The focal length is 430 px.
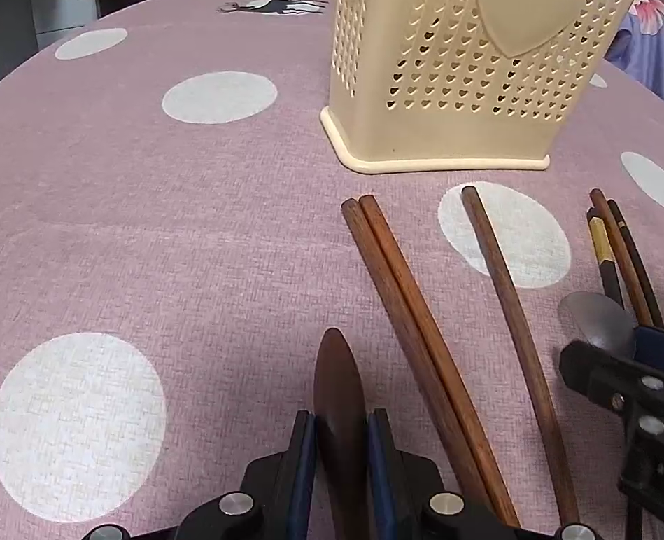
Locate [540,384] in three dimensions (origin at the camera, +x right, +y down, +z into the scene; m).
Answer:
(0.075, 0.040, 0.137)

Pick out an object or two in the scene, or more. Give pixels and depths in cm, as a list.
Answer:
- wooden-handled utensil (341,396): 11.9 cm

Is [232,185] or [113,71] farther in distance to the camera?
[113,71]

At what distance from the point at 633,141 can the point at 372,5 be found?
11.31 inches

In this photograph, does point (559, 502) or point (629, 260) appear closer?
point (559, 502)

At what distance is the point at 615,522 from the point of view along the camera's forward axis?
0.11 m

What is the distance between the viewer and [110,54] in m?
0.28

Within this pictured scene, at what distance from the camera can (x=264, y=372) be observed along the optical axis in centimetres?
13.6

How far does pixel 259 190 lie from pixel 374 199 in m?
0.05

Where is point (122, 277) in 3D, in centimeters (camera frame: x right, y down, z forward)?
(-8.2, 0.1, 15.4)

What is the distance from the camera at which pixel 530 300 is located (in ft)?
0.55

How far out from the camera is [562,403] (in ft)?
0.45

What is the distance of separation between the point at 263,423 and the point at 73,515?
0.229 feet

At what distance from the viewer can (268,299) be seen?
6.05 inches

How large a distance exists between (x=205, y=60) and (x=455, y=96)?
0.618ft

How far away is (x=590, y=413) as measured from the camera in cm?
13.6

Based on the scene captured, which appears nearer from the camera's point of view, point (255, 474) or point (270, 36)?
point (255, 474)

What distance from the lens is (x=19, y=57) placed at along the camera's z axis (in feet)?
2.02
